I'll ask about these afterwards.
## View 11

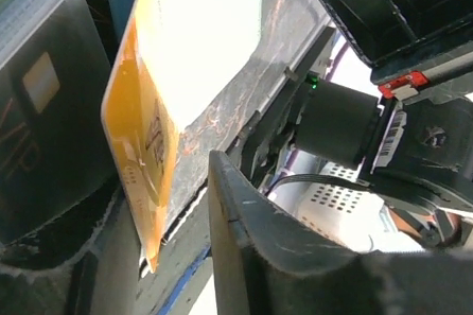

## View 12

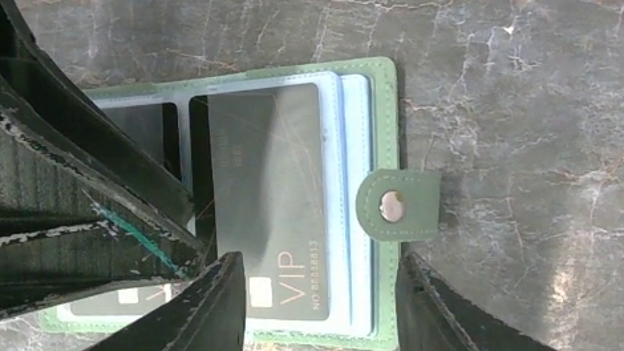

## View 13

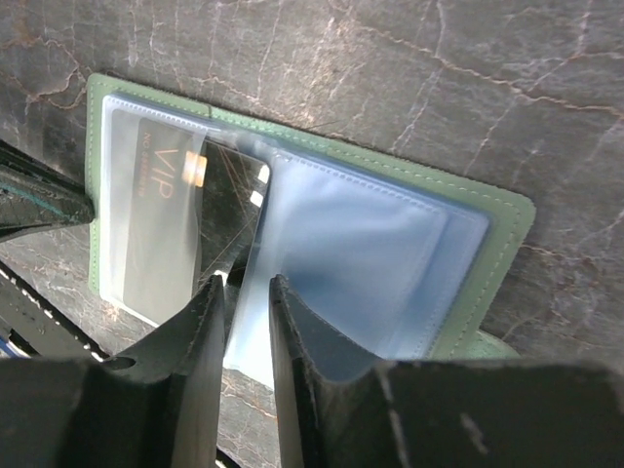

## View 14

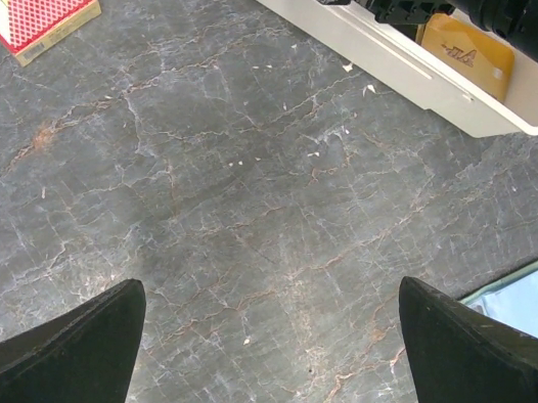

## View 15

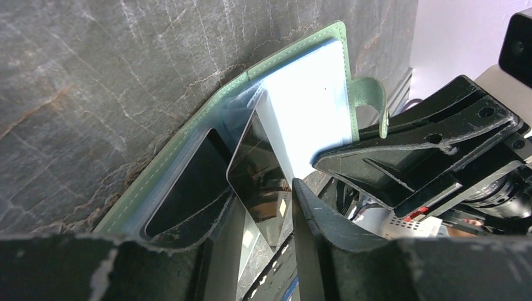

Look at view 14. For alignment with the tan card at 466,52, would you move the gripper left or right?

Right, I think.

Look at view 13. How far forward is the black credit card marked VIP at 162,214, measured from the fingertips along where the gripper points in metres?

0.030 m from the fingertips.

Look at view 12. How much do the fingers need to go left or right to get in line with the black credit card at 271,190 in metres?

Estimate: 0.019 m to the left.

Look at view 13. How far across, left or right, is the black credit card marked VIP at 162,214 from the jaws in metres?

0.033 m to the left or so.

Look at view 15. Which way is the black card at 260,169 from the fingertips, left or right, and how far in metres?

Estimate: 0.003 m to the left.

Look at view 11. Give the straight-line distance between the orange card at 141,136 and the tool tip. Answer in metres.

Approximately 0.044 m.

